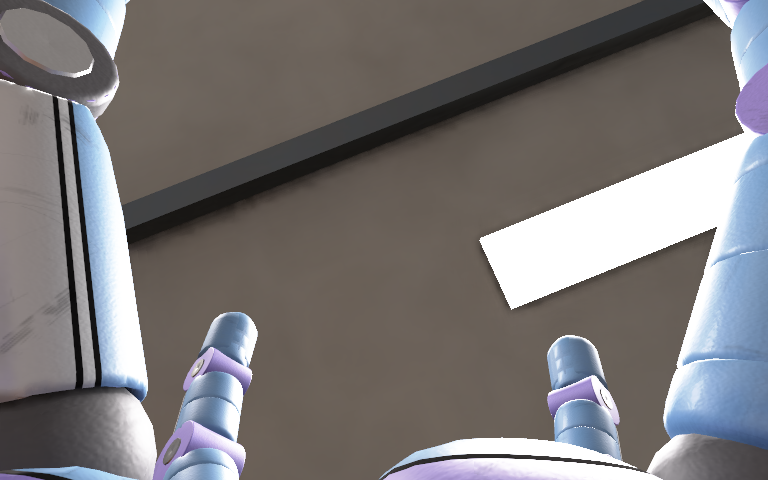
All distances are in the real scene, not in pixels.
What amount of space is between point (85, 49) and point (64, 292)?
0.045 m

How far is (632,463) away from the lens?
5.225 feet

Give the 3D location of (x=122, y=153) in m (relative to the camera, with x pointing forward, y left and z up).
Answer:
(2.019, 1.113, 0.368)

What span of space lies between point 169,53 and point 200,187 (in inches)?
30.16

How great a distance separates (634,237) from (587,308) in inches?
12.16

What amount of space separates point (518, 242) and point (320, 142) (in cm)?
83.0

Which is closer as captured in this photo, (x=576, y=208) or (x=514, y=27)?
(x=576, y=208)

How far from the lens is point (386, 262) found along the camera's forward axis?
5.972 ft

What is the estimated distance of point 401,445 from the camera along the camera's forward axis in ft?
5.447

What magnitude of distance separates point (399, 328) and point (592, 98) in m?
1.205

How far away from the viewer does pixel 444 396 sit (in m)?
1.688

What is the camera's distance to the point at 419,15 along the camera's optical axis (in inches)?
81.57

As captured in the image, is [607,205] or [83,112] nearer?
[83,112]

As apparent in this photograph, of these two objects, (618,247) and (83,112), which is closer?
(83,112)

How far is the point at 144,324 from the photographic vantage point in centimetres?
183.4

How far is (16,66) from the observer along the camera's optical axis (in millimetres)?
68

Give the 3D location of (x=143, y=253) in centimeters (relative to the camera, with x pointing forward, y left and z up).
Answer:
(190.4, 96.5, -5.4)

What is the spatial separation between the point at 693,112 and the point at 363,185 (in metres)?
1.334

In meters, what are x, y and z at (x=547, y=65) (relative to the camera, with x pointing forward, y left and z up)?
(1.816, -0.626, 0.668)

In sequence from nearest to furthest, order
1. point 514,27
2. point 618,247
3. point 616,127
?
point 618,247, point 616,127, point 514,27

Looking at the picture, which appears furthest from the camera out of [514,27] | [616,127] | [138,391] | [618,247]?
[514,27]

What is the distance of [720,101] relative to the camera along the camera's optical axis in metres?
1.874

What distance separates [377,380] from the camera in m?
1.719
